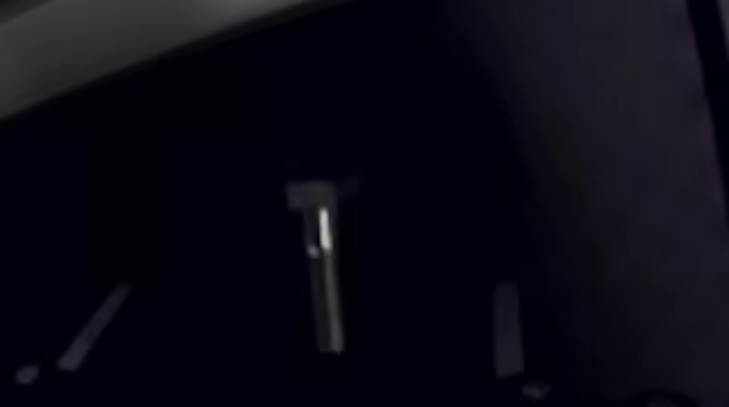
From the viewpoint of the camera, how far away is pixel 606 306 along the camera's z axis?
196mm

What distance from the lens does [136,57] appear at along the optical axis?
7.39 inches

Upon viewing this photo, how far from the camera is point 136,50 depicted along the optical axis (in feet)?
0.61

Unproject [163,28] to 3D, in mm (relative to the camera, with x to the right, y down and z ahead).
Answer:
(-45, -38, 185)

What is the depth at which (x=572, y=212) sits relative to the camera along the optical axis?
18.7 cm

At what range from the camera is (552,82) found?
6.92 inches

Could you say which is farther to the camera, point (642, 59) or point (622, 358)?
point (622, 358)

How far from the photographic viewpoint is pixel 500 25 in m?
0.17

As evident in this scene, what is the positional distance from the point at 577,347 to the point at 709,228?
0.141 feet

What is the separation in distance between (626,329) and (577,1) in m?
0.08

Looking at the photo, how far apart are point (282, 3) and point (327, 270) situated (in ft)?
0.19

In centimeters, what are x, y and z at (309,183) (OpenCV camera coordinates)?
(-1.1, -0.4, 17.3)

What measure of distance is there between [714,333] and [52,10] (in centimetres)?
17.4

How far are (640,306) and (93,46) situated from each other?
141mm

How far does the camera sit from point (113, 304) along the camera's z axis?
0.541 ft

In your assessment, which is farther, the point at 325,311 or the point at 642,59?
the point at 325,311

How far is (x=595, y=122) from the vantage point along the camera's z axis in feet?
0.58

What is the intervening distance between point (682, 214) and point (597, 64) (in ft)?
0.13

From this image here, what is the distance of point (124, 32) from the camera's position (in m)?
0.19

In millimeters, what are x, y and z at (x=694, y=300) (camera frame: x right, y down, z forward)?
(78, 23, 193)
